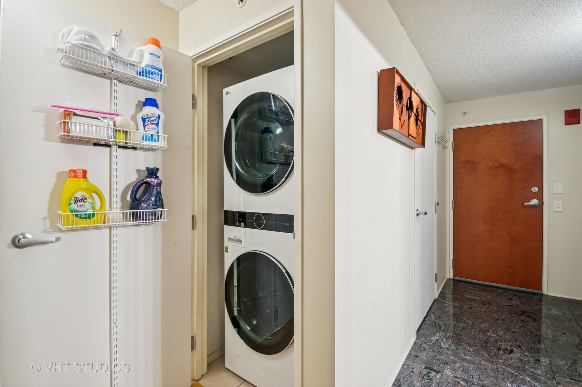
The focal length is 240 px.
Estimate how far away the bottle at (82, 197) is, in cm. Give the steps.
Edges: (80, 168), (80, 226)
Actual span ≈ 26.1 cm
Apparent span = 226 − 168 = 58 px
Depth = focal length × actual span / apparent span = 240 × 26.1 / 58 = 108.0 cm
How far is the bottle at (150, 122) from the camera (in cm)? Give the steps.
Edges: (152, 98), (148, 141)
Actual span ≈ 23.6 cm
Apparent span = √((152 − 148)² + (141 − 98)²) = 43 px
Depth = focal length × actual span / apparent span = 240 × 23.6 / 43 = 131.7 cm
